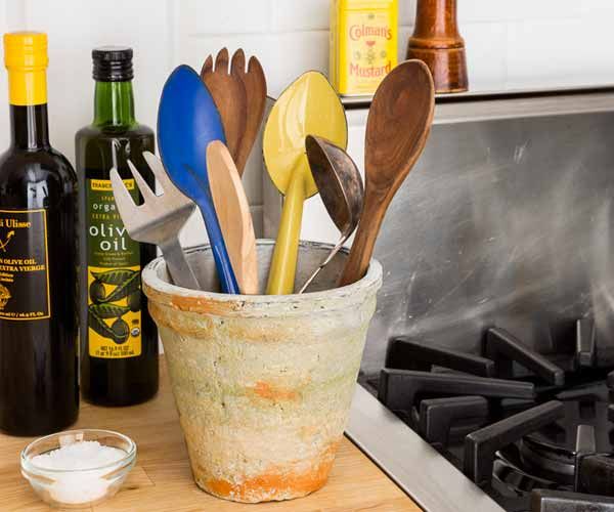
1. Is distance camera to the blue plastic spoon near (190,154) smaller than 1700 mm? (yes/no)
Yes.
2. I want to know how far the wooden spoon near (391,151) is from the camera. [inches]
The wooden spoon near (391,151) sits 44 in from the camera.
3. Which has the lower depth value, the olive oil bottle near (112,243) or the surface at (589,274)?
Checking the olive oil bottle near (112,243) against the surface at (589,274), the one with less depth is the olive oil bottle near (112,243).
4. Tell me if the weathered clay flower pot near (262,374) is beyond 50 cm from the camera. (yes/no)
Yes.
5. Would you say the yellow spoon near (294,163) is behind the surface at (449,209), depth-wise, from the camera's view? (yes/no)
No.
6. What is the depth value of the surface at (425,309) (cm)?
In camera coordinates, the surface at (425,309) has a depth of 152 cm.
